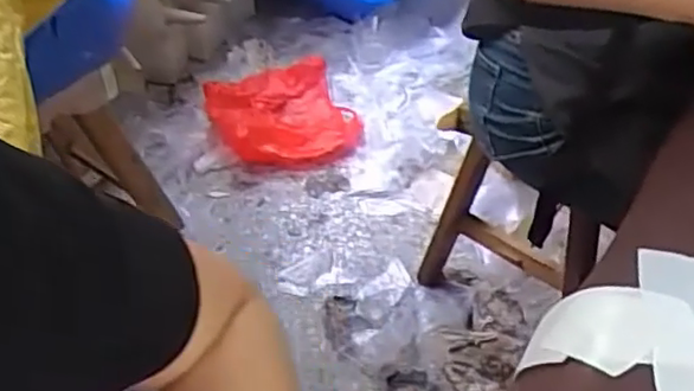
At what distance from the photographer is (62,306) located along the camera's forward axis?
1.096 ft

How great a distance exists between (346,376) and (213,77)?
0.782 meters

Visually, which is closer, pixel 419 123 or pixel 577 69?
pixel 577 69

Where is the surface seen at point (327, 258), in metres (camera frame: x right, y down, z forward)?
(-0.036, 0.118, 1.360)

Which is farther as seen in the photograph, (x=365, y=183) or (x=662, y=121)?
(x=365, y=183)

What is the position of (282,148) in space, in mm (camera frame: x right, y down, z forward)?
(-132, -96, 1498)

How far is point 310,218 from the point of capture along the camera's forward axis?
1413mm

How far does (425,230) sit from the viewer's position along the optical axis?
1.396m

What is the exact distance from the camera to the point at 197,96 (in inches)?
63.87

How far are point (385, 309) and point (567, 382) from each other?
84.5 centimetres

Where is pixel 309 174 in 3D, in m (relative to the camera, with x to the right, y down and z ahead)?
(-0.076, -0.042, 1.486)

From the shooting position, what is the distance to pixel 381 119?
61.34 inches

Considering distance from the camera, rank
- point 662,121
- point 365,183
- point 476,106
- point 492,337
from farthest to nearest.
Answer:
1. point 365,183
2. point 492,337
3. point 476,106
4. point 662,121

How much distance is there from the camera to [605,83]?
0.743 metres

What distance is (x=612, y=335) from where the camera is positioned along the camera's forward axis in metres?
0.433

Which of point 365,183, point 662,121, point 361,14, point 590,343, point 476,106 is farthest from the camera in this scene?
point 361,14

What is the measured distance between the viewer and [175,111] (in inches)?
62.44

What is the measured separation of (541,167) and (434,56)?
0.899 meters

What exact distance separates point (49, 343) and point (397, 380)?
907mm

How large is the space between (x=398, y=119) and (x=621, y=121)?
81.8 cm

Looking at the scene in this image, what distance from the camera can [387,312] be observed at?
4.156 feet

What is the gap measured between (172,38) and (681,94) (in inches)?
46.03
